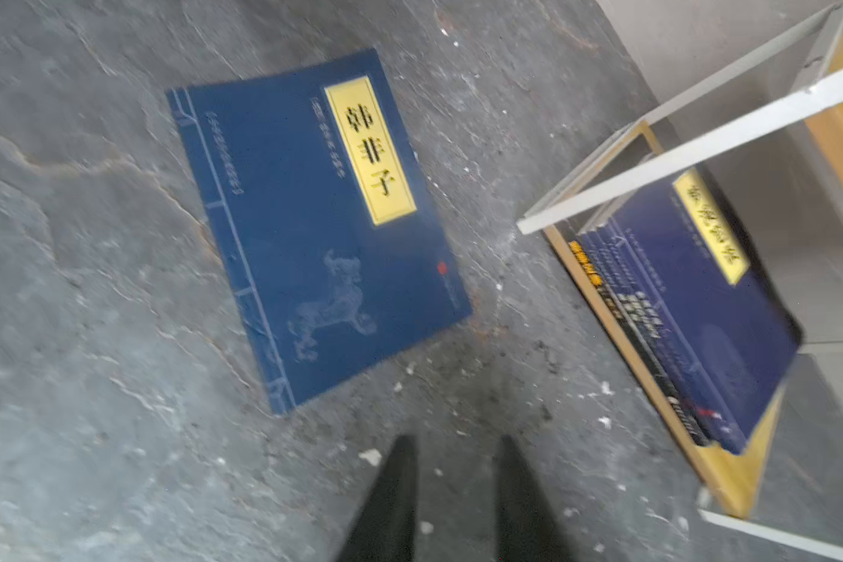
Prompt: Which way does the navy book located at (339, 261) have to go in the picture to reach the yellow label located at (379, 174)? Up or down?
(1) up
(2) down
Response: (1)

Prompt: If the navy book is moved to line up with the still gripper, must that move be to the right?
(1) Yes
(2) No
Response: (1)

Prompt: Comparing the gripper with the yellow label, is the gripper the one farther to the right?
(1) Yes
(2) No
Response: (1)

